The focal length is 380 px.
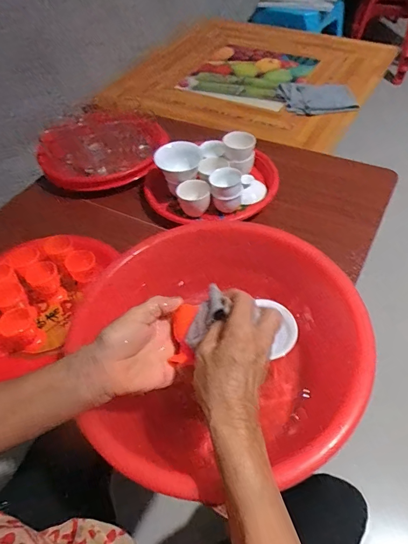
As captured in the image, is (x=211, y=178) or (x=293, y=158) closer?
(x=211, y=178)

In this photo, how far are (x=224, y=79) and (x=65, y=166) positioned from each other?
24.50 inches

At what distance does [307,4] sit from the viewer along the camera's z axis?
1.511 meters

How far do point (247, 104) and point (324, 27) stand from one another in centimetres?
88.4

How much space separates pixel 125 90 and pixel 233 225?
955mm

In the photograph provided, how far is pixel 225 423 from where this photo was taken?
287 mm

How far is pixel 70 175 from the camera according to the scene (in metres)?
0.751

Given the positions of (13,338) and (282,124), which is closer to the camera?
(13,338)

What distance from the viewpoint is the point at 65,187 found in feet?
2.404

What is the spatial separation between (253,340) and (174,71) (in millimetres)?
1216

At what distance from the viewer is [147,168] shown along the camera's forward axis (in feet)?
2.414

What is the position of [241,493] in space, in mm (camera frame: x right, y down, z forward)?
(26, 156, 267)

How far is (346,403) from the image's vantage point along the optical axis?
352mm

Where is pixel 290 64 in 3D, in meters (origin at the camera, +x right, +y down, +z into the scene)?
(0.256, -0.609, 1.113)

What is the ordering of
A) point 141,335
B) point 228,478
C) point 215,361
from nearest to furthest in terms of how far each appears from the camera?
1. point 228,478
2. point 215,361
3. point 141,335

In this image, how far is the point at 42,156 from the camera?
2.526 feet

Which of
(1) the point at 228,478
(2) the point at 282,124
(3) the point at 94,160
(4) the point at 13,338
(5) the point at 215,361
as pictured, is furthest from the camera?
(2) the point at 282,124

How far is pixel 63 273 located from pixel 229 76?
2.859ft

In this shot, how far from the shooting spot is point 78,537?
1.461 feet

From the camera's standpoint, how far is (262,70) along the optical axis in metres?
1.130

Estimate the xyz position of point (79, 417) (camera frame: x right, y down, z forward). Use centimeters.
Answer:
(-11.6, 13.7, 35.5)

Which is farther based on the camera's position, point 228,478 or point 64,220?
point 64,220

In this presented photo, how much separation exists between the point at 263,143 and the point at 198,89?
1.495ft
